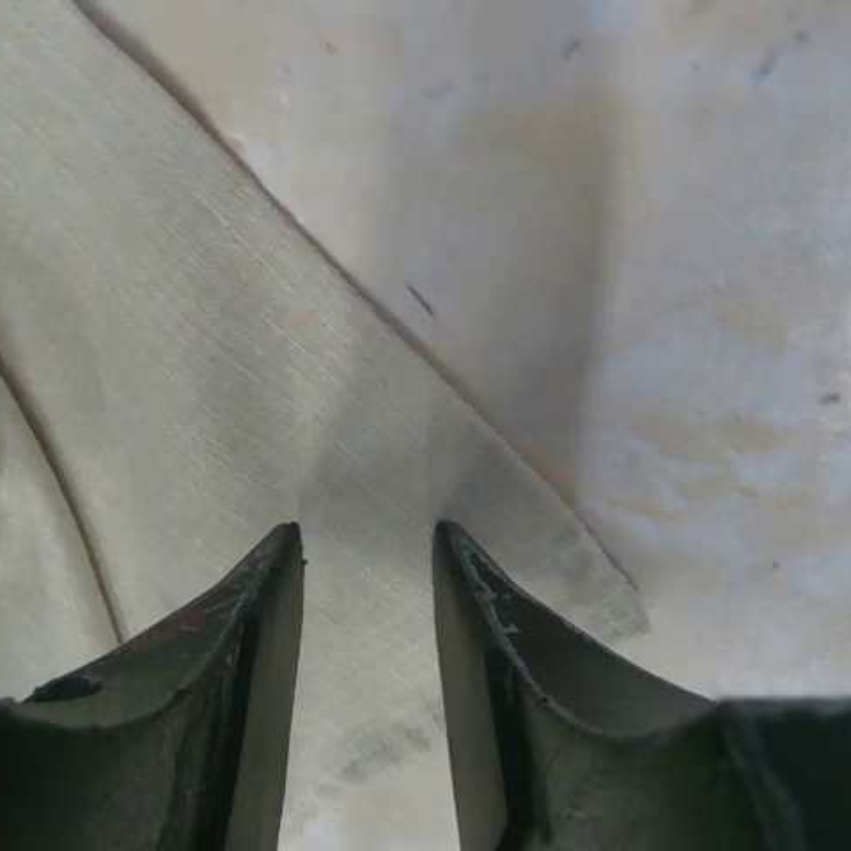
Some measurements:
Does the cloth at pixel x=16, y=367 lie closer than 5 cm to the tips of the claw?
nope
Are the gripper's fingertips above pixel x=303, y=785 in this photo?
yep
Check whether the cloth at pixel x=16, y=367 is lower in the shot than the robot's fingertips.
nope
